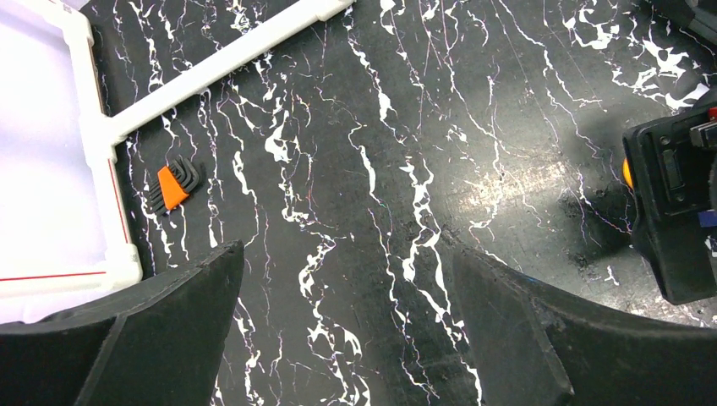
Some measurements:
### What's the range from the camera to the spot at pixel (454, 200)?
331 millimetres

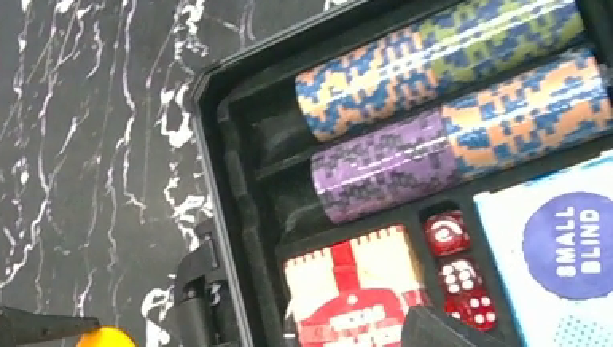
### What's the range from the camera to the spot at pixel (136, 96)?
464 millimetres

